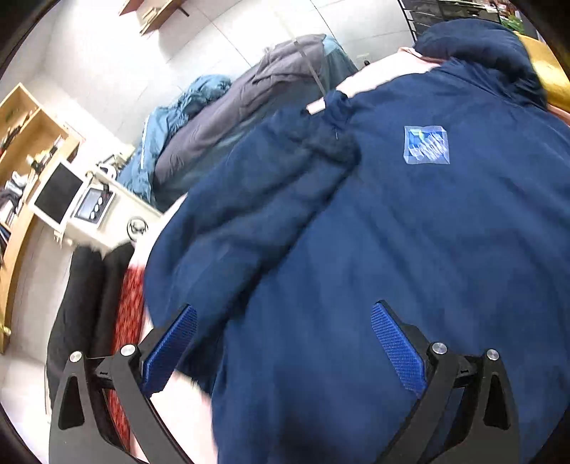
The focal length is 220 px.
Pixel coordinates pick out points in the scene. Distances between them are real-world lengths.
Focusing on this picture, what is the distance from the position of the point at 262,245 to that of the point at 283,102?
72.5 cm

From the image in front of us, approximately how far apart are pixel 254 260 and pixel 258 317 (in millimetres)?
63

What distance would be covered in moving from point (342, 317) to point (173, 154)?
1261 mm

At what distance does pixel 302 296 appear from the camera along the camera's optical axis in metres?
0.208

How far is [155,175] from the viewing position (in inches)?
46.52

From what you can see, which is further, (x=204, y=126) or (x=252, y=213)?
(x=204, y=126)

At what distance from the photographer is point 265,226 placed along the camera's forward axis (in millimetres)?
255

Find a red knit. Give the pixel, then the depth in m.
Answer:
(128,303), 0.348 m

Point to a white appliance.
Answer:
(96, 207)

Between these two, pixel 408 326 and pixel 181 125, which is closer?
pixel 408 326

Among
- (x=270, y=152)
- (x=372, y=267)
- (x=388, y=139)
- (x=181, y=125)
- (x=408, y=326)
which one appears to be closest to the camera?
(x=408, y=326)

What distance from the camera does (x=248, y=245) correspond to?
9.75 inches

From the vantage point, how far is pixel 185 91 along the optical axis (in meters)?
1.218

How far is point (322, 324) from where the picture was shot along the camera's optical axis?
0.184 m

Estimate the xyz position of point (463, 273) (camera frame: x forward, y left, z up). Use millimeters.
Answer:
(136, -147, -27)

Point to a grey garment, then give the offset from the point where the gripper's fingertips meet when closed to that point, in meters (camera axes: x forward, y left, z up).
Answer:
(249,107), offset (0.623, 0.142, 0.562)

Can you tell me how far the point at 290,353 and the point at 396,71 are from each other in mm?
538

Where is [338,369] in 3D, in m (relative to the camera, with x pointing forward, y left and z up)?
(0.153, -0.043, -0.105)

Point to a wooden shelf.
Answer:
(22,143)

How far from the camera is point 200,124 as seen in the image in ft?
3.193

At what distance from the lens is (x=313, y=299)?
20.1 cm
